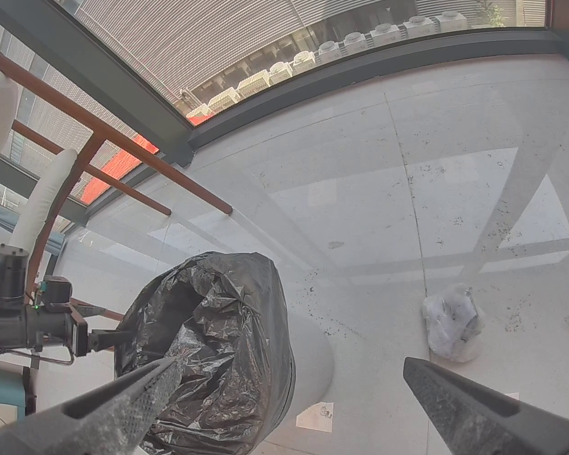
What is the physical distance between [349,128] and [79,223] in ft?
7.014

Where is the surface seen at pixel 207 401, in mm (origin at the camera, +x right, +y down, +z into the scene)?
(-71, 154, 172)

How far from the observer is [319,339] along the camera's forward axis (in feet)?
1.286

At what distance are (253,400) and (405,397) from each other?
10.74 inches

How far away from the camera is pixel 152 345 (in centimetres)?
27.8

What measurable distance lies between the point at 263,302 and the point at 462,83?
725 mm

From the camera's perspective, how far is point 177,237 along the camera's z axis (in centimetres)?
76.9

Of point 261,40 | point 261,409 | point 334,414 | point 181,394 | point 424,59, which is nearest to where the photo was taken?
point 261,409

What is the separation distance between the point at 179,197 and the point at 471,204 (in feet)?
3.021

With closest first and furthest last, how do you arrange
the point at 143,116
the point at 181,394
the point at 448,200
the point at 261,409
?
the point at 261,409
the point at 181,394
the point at 448,200
the point at 143,116

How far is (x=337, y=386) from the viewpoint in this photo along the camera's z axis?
1.115 feet

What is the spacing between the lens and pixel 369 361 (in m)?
0.335

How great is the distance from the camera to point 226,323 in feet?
0.690

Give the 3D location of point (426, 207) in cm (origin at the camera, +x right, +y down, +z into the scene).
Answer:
(26.9, -4.1, 40.2)

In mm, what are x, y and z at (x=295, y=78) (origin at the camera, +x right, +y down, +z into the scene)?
(35, -515, 745)

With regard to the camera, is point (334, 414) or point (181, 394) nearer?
point (181, 394)

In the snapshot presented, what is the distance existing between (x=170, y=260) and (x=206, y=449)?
66.5 centimetres

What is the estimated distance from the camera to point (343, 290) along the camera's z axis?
0.415 meters

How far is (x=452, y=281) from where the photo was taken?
326 millimetres

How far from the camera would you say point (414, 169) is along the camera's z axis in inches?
17.72

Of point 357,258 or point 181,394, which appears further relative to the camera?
point 357,258

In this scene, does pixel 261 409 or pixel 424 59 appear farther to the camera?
pixel 424 59

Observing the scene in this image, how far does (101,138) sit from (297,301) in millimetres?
513
